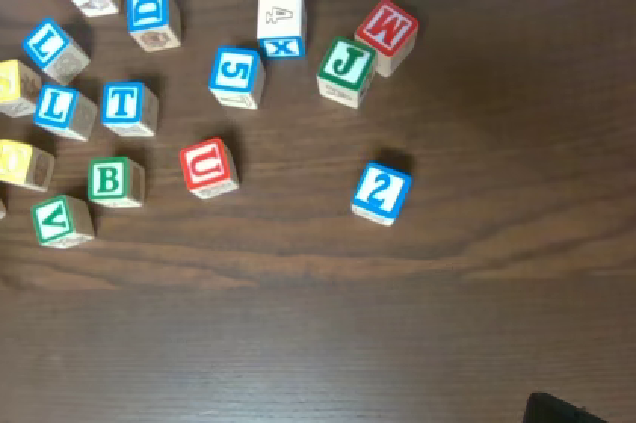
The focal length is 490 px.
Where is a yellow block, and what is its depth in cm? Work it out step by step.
Position in the image: (12, 156)
Edge pixels: (7, 182), (16, 142)
Size in the image = √((16 - 7)² + (182 - 142)²) = 41 px
Actual size ≈ 3.0 cm
Depth = focal length · actual size / size in the image = 490 · 3.0 / 41 = 35.9 cm
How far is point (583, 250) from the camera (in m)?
0.311
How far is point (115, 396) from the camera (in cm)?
36.8
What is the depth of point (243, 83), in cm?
32.9
